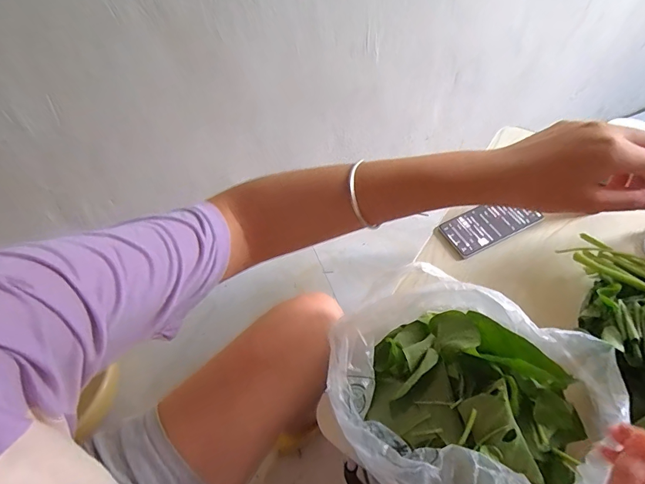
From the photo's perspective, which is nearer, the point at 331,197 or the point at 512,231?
the point at 331,197

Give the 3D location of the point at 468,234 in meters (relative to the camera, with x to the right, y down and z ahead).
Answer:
(0.237, -0.012, 0.625)

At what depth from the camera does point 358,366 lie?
40.4 cm

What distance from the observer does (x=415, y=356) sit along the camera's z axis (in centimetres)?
44.2

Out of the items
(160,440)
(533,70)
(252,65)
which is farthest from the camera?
(533,70)

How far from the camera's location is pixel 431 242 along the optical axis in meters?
0.635

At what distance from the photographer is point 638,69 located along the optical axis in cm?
124.2

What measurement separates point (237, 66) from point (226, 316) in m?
0.620

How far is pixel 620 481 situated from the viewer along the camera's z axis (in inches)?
9.30

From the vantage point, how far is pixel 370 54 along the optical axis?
92.9 cm

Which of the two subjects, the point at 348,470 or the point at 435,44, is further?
the point at 435,44

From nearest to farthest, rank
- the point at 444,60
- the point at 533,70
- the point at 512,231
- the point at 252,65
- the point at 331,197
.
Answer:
the point at 331,197 < the point at 512,231 < the point at 252,65 < the point at 444,60 < the point at 533,70

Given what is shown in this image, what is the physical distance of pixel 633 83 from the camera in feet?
4.221

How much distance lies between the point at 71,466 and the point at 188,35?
0.742m

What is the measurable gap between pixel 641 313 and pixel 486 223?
9.41 inches

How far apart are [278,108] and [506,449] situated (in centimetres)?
88.5

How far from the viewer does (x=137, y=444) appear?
478 millimetres

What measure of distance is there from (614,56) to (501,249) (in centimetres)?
100.3

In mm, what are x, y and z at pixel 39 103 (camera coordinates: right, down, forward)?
(-514, -251, 699)

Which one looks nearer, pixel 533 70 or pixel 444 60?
pixel 444 60

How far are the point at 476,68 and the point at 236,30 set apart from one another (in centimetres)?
61.2

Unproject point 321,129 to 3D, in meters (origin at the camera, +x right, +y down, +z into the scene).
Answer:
(-0.002, -0.317, 1.087)

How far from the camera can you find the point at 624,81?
126.8 cm
